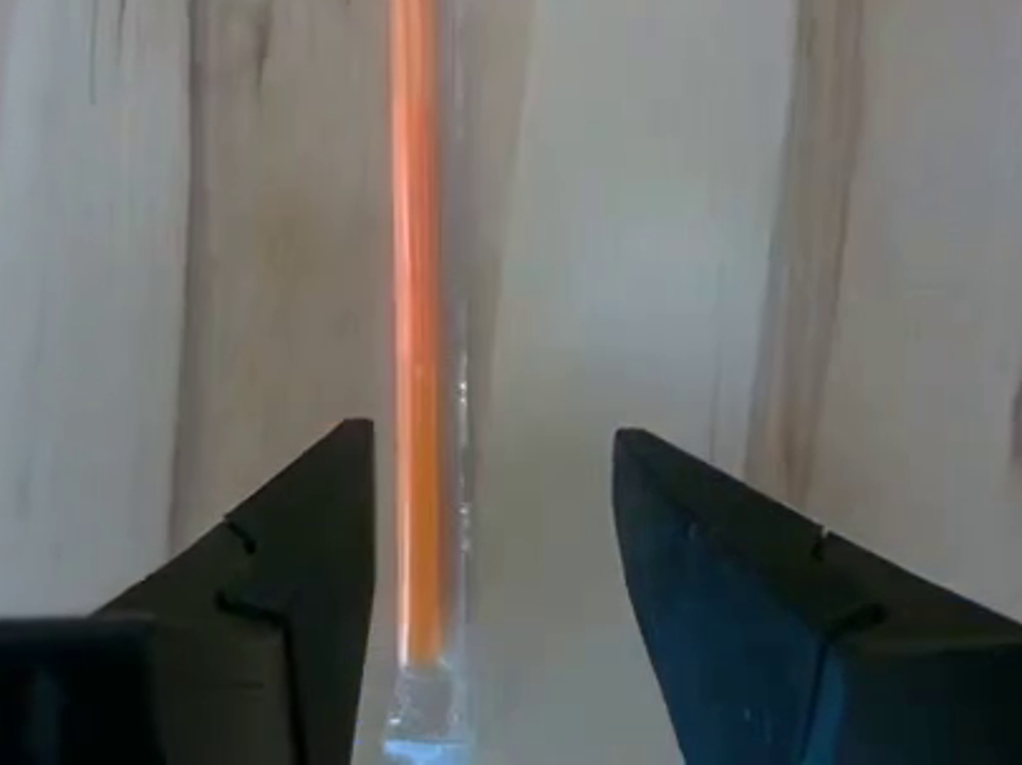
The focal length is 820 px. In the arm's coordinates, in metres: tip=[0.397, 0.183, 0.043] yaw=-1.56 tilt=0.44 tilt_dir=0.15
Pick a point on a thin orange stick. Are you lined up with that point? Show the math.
Thin orange stick: at (415, 117)
Spot straight below the gripper: (503, 447)
Error right in the image ≈ -0.013 m
Error up in the image ≈ 0.053 m
Image right, in the arm's axes = (cos(yaw), sin(yaw)) = (cos(-1.56), sin(-1.56)) = (0.011, -1.000)
Image up, in the arm's axes = (-sin(yaw), cos(yaw)) = (1.000, 0.011)
Move = error right × image right + error up × image up = -0.013 × (0.011, -1.000) + 0.053 × (1.000, 0.011) = (0.053, 0.014) m
Goal = tip + move = (0.397, 0.183) + (0.053, 0.014) = (0.450, 0.197) m
Distance to move = √(0.053² + 0.014²) = 0.055 m
Lined up (within 0.02 m)? 0.055 ≥ 0.02, so no
